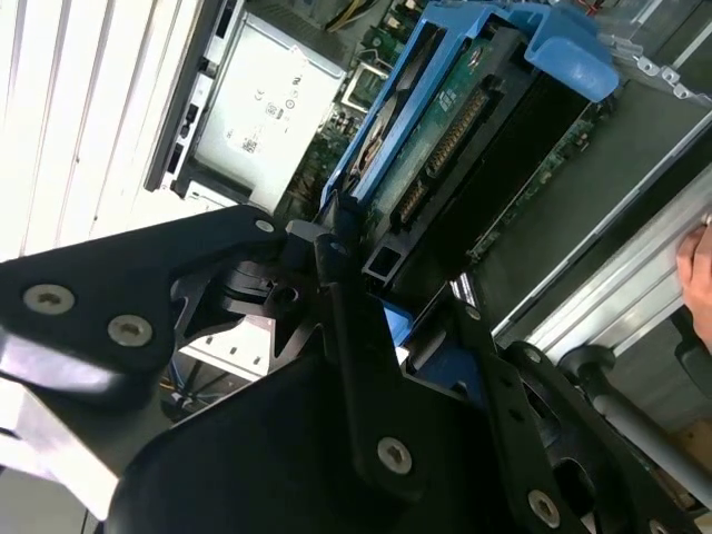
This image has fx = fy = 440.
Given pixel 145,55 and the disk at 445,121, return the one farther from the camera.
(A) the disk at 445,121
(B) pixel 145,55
B
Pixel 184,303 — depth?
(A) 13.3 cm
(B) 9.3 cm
B
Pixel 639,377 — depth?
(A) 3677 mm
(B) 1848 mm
B
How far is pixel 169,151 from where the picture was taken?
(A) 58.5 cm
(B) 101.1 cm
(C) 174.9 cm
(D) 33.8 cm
D
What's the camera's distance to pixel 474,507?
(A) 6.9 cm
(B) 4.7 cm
A
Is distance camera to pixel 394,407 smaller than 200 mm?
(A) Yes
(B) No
A
